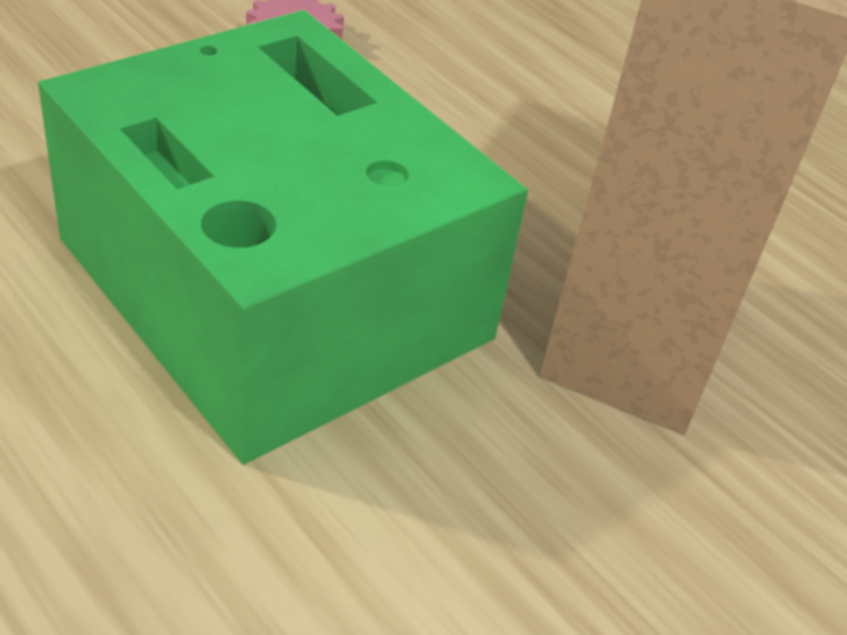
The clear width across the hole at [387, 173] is 0.5 in.
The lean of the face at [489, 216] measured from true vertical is 0°.
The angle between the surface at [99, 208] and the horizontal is 90°.
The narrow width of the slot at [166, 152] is 0.5 in.
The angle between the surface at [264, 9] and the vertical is 88°.
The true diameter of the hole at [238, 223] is 0.8 in.
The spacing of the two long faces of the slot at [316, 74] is 0.6 in.
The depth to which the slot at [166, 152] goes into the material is 0.5 in.
